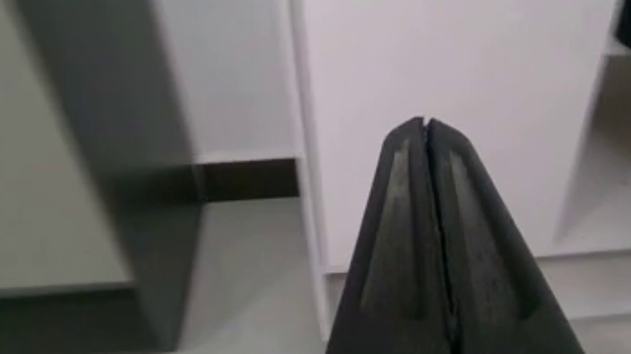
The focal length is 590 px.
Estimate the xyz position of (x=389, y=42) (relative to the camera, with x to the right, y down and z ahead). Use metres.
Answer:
(0.068, -0.121, 0.523)

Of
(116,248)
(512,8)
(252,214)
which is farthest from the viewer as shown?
(252,214)

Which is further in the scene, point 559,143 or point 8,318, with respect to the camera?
point 8,318

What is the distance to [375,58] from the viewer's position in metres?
0.536

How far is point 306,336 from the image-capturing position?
0.787m

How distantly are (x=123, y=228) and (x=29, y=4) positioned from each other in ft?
0.832

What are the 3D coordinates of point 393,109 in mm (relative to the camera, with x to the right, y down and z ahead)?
(78, -67, 575)

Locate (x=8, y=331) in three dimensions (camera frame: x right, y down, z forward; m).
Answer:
(-0.387, 0.197, 0.797)

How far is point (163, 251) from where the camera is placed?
76.5 centimetres

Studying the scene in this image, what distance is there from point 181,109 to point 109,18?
25.6cm

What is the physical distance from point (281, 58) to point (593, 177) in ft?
1.484

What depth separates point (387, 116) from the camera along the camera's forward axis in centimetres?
58.1

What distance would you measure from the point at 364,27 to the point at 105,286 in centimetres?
41.1

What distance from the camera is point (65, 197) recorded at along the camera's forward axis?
1.960ft

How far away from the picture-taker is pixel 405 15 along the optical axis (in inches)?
19.84

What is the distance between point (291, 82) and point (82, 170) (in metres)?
0.214

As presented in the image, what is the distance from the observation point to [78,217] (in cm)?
61.6

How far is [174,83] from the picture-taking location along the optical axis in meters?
0.842

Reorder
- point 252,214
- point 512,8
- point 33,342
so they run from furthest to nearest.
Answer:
point 252,214 > point 33,342 > point 512,8

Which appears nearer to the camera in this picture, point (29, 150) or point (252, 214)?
point (29, 150)

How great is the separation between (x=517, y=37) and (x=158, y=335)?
541 millimetres

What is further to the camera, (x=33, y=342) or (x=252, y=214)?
(x=252, y=214)

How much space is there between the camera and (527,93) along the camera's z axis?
54.9 cm
